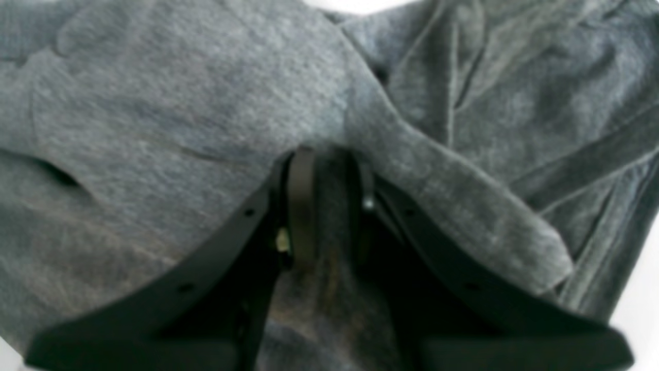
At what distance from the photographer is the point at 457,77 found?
98 millimetres

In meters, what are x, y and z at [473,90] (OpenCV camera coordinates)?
(0.051, -0.034, 0.100)

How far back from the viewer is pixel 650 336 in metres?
0.094

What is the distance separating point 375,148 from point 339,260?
4.3 cm

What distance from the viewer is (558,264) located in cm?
9.1

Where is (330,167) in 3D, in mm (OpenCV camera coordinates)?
(0, -7, 106)

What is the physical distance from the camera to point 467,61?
9.8 cm

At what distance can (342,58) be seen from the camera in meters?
0.105

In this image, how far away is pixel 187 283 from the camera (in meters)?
0.057

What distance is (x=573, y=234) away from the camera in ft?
0.313

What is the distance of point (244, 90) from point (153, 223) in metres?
0.063

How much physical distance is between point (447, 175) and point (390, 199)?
2.6 centimetres

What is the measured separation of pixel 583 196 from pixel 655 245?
1.04 inches

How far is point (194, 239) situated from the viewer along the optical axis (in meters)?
0.109

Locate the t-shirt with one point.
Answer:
(180, 103)
